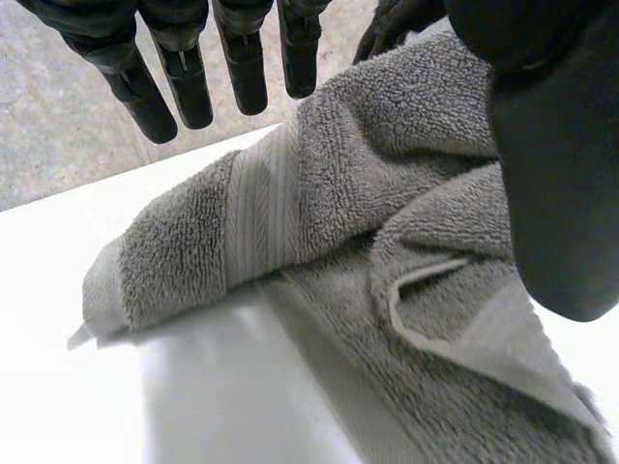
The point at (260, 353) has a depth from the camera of 16.9 centimetres.
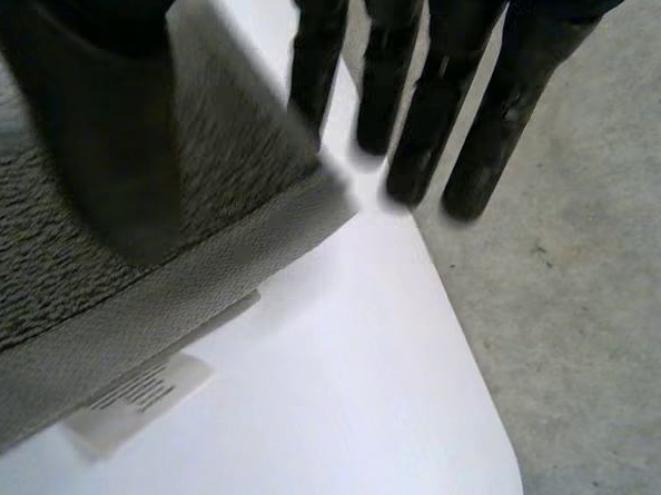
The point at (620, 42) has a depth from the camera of 38.6 centimetres.
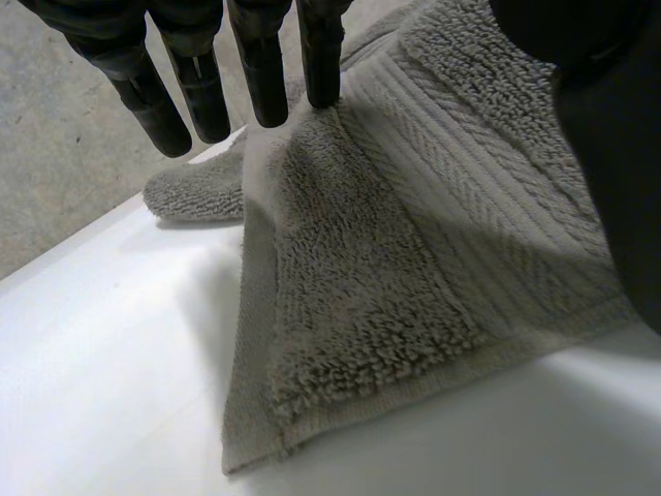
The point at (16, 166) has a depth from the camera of 51.5 centimetres.
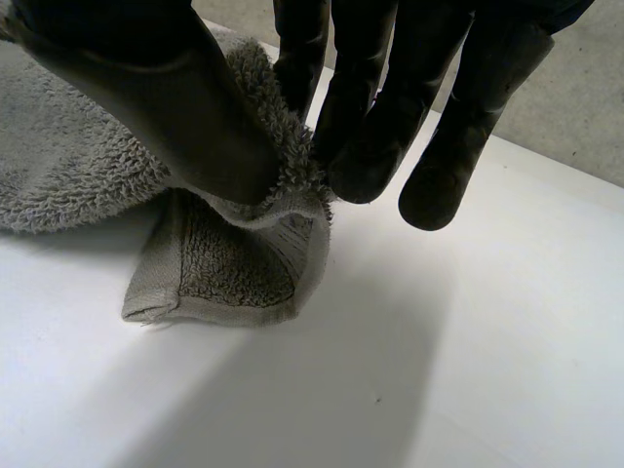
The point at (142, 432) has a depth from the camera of 10.6 centimetres.
